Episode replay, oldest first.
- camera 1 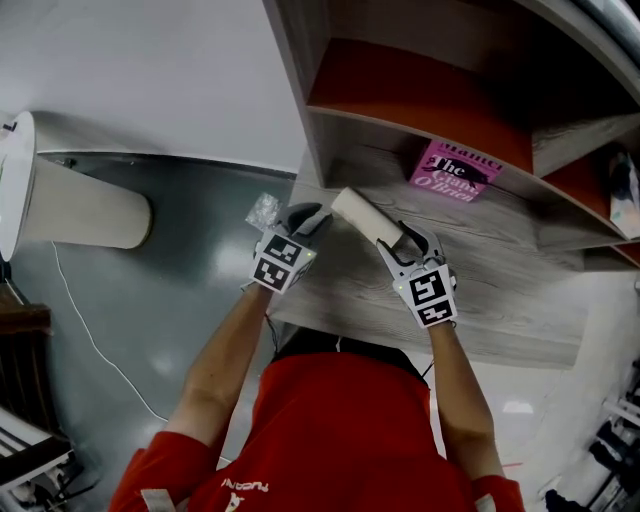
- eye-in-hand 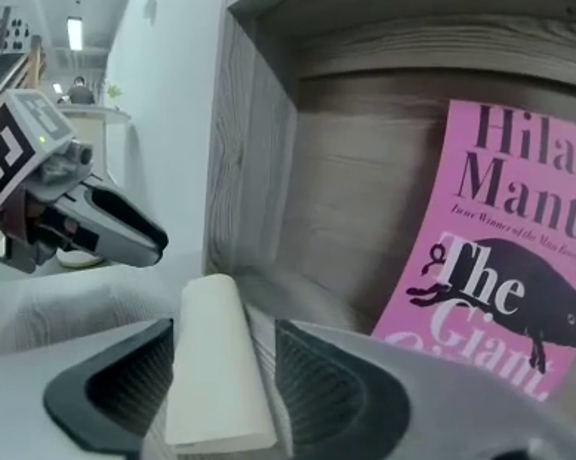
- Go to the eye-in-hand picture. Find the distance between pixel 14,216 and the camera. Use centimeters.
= 8.7
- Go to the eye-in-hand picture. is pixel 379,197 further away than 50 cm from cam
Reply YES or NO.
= NO
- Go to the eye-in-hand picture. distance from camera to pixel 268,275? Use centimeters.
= 33.7
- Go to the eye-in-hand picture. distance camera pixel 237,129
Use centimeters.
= 24.6
